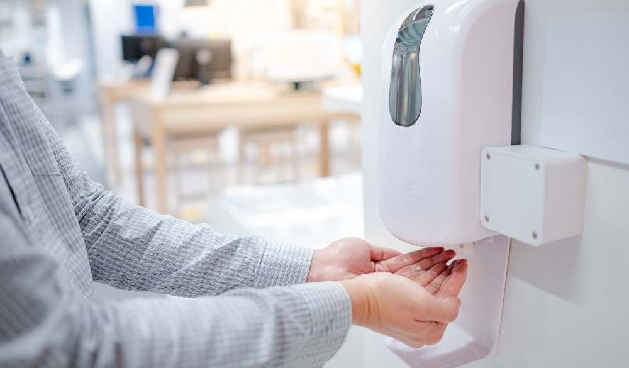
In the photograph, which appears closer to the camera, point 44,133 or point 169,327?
point 169,327

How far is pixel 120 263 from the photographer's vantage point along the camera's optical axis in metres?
0.65

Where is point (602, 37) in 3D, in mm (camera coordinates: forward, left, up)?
(419, -251, 128)

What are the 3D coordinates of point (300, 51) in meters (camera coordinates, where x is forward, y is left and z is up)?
(3.22, 0.09, 0.88)

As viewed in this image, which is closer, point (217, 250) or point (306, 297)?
point (306, 297)

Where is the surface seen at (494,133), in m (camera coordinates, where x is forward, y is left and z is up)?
(0.51, -0.19, 0.05)

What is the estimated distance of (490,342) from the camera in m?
0.60

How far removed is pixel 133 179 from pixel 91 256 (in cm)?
379

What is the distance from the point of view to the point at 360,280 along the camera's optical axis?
1.74ft

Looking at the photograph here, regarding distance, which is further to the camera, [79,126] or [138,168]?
[79,126]

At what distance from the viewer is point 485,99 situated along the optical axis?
496mm

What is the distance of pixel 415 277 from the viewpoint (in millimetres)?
620

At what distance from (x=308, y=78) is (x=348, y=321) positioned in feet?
9.73

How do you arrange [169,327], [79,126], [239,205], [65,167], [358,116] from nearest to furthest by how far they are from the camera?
[169,327] → [65,167] → [239,205] → [358,116] → [79,126]

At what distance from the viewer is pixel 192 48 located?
159 inches

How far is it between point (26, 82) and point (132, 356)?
10.1 meters

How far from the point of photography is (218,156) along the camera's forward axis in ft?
11.7

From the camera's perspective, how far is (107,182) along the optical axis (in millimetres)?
3977

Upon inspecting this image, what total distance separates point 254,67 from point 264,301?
393 cm

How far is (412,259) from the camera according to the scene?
0.64 metres

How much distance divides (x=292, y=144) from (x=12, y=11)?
8183 millimetres

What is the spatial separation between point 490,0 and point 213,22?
21.2 ft

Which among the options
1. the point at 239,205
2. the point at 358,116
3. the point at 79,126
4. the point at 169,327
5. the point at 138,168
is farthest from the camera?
the point at 79,126
